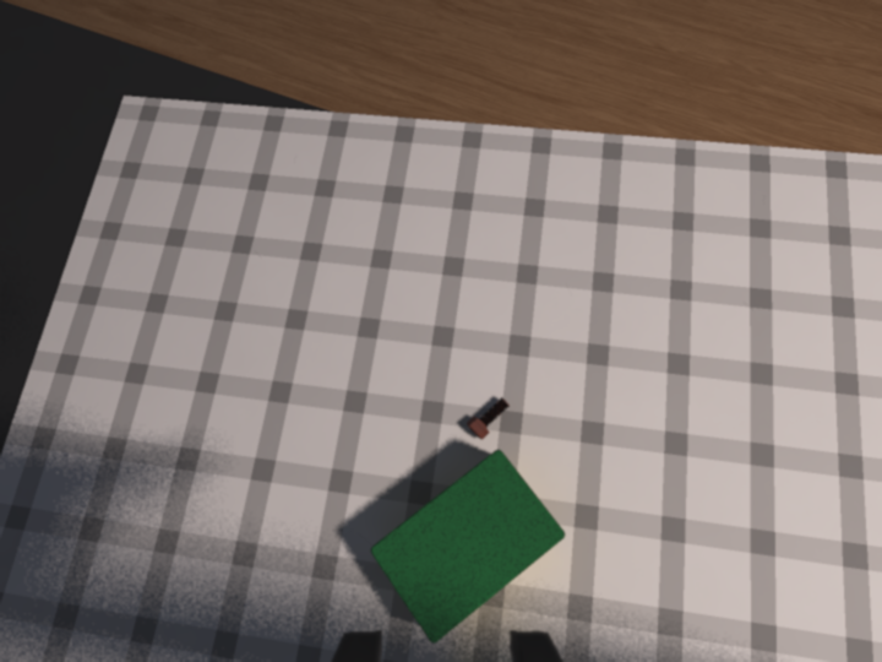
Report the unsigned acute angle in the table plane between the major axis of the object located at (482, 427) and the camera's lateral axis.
roughly 42°
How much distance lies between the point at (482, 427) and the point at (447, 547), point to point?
roughly 7.5 centimetres
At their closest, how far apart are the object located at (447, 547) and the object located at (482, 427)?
roughly 1.2 centimetres
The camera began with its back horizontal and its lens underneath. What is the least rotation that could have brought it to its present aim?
roughly 18°
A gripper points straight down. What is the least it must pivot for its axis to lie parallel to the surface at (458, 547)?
roughly 90°
